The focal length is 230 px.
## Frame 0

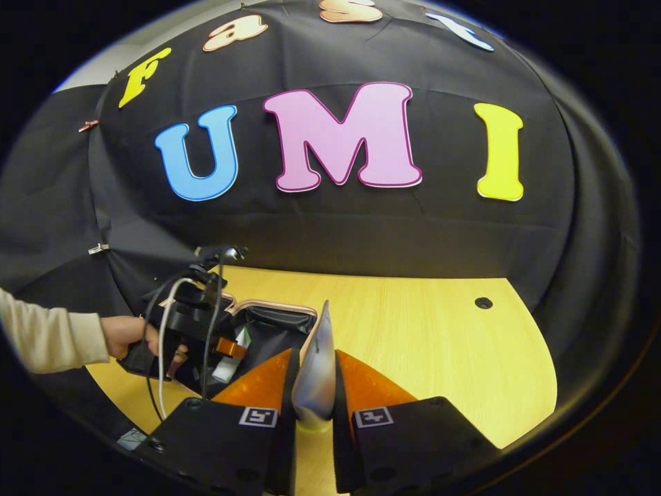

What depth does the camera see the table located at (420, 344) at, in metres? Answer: ~0.41 m
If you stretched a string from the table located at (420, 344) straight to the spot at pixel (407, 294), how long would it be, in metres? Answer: ~0.20 m
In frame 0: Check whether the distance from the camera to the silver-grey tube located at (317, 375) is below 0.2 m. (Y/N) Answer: Y
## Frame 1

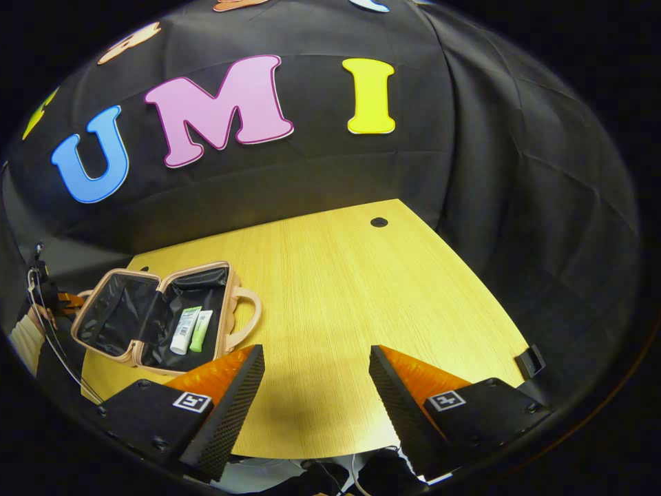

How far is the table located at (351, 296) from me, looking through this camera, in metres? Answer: ~0.47 m
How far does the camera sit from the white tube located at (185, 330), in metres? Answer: ~0.37 m
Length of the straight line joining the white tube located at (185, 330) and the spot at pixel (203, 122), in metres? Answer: ~0.56 m
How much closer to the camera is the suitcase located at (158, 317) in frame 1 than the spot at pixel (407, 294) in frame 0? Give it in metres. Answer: 0.21 m
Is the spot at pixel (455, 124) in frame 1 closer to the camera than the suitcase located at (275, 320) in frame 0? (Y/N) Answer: N
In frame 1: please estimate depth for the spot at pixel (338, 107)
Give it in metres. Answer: ~0.47 m
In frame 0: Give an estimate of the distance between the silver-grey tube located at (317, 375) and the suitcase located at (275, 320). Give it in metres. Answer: ~0.42 m
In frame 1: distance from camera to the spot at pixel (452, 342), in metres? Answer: ~0.34 m
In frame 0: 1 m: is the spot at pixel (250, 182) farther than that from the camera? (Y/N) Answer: N
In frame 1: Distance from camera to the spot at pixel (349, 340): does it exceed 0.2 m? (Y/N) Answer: Y
